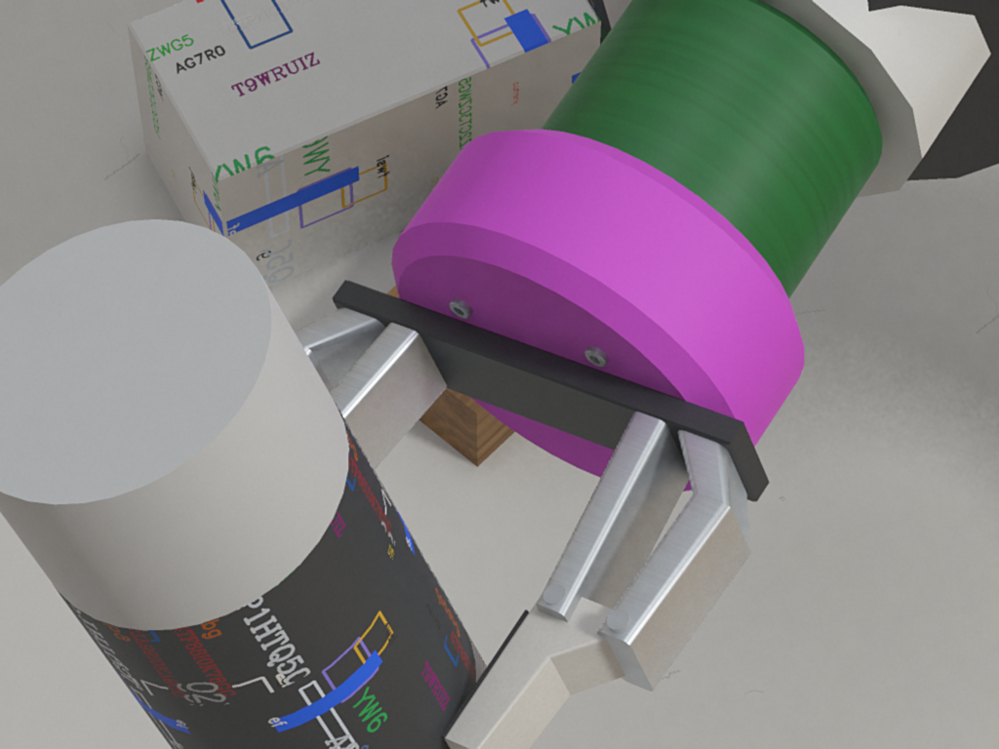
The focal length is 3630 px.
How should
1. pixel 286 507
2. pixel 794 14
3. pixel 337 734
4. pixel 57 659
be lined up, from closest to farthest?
pixel 286 507 → pixel 337 734 → pixel 794 14 → pixel 57 659

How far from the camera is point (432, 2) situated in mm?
1067

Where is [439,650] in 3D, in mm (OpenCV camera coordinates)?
(-11, 52, 682)

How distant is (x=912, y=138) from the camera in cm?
75.7

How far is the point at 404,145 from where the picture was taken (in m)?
1.067

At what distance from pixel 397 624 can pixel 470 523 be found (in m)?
0.389

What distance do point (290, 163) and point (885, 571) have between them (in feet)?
0.682

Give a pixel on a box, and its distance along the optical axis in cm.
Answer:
(339, 108), 104.7 cm

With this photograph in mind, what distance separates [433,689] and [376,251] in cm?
43.2

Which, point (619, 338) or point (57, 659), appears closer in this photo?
point (619, 338)

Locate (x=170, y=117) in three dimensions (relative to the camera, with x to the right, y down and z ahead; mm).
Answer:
(-96, -75, 1061)

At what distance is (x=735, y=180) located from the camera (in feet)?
2.391

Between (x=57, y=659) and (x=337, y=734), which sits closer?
(x=337, y=734)

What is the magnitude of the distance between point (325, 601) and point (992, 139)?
9.15 inches

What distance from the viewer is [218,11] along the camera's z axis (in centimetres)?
106.5

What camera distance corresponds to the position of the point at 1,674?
1.029 m

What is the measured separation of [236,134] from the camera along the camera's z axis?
1.043m

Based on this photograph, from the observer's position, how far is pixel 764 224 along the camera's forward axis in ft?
2.402
